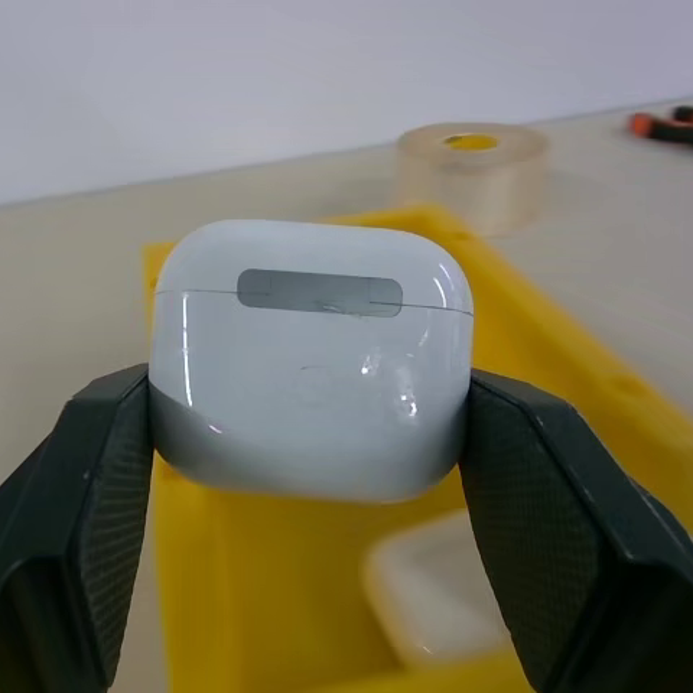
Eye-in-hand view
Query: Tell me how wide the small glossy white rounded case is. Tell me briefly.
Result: About 51 millimeters across.
